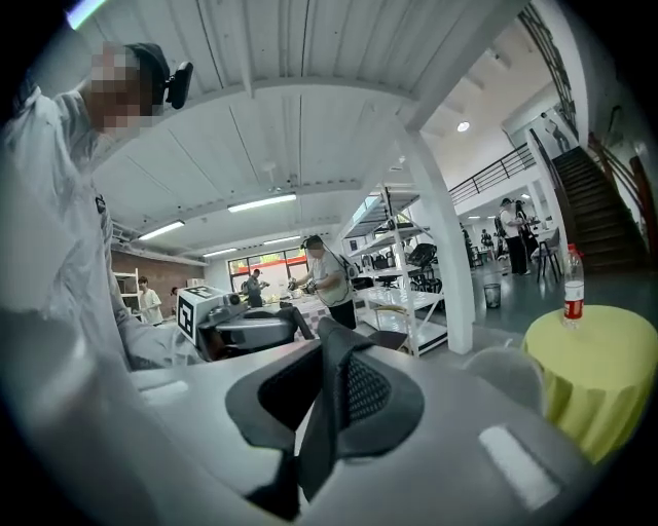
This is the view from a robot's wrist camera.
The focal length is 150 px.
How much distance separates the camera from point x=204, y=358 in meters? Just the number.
0.17
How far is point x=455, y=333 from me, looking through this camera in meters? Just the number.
1.27
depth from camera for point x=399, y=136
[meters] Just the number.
1.46
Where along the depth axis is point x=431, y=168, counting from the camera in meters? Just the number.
1.33
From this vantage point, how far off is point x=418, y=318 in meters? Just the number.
2.06
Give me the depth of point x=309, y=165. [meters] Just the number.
2.18
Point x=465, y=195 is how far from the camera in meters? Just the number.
5.04
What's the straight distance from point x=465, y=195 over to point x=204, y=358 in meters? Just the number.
8.23
